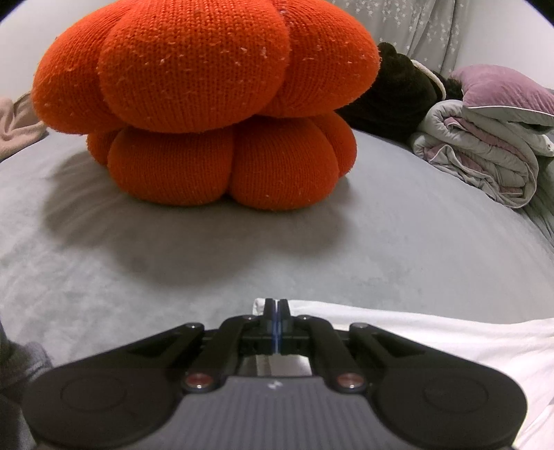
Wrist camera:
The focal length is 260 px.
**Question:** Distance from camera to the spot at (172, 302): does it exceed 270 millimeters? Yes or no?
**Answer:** no

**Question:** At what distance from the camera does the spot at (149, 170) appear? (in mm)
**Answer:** approximately 191 millimeters

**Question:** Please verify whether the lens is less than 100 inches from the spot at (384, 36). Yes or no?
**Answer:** yes

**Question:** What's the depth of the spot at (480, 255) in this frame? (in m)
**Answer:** approximately 0.279 meters

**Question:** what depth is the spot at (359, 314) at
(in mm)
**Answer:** approximately 163 millimeters

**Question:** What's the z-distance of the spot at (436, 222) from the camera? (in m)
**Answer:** approximately 0.322 meters

